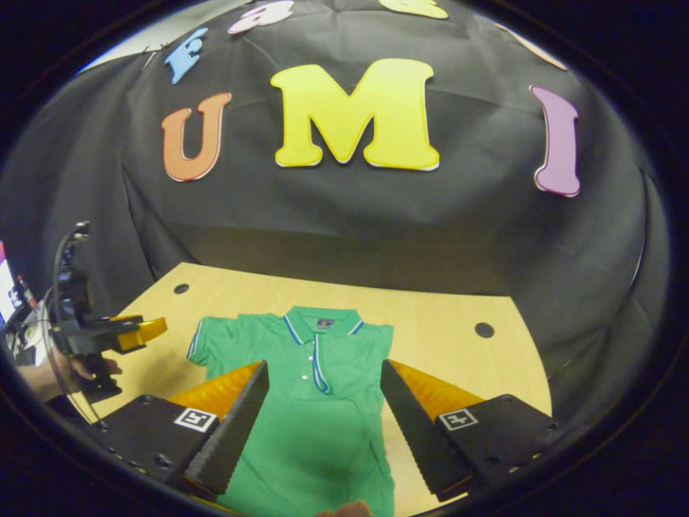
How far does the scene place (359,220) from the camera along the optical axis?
495 mm

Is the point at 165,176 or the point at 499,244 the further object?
the point at 165,176

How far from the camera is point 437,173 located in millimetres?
398

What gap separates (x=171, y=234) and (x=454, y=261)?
0.90 meters

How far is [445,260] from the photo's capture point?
1.700ft

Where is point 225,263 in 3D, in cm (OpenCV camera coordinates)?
(-38.7, 1.6, 67.8)

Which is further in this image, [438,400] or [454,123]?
[454,123]

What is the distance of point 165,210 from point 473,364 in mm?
1011

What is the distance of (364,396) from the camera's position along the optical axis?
329mm

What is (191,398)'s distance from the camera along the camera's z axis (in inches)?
2.88

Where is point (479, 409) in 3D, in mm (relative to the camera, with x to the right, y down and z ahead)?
(60, 72, 63)

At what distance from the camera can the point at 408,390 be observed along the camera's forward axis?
0.327 ft

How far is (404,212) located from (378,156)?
0.14 meters

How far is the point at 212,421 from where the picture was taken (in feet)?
0.18

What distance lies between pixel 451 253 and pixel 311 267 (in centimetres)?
36.6

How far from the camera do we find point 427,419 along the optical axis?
2.73 inches

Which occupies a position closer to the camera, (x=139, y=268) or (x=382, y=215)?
(x=382, y=215)

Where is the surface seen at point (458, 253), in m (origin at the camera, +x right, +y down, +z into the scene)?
(0.272, -0.016, 0.495)

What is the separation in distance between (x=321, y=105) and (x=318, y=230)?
32.9 centimetres

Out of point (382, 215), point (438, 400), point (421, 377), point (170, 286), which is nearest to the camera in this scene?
point (438, 400)

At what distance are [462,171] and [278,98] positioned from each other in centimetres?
43.0

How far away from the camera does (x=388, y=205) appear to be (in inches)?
18.12

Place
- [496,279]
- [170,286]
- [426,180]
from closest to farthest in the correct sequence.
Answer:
[426,180]
[496,279]
[170,286]
